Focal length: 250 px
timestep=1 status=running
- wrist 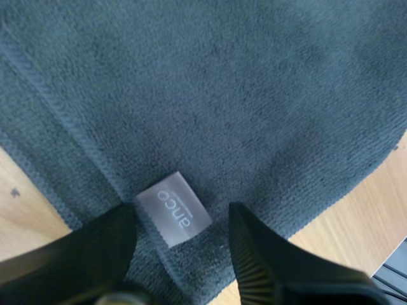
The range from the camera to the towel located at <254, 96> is 115 mm.
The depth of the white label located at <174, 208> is 101 mm.
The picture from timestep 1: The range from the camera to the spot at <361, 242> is 191 mm.
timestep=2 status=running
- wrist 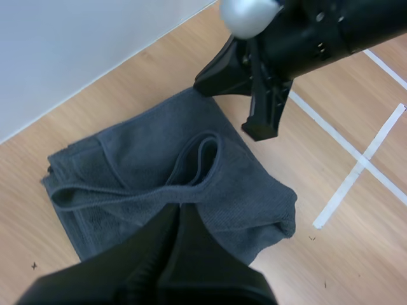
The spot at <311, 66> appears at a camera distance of 172 mm.
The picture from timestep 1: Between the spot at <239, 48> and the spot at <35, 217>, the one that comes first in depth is the spot at <35, 217>.
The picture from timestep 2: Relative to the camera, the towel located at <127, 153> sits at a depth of 240 mm.
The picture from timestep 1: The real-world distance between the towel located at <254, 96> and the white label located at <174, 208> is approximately 62 mm.
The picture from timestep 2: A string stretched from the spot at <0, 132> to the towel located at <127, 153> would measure 123 mm.
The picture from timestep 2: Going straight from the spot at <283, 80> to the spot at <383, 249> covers 247 mm.
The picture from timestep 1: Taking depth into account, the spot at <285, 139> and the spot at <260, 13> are 68 mm apart.
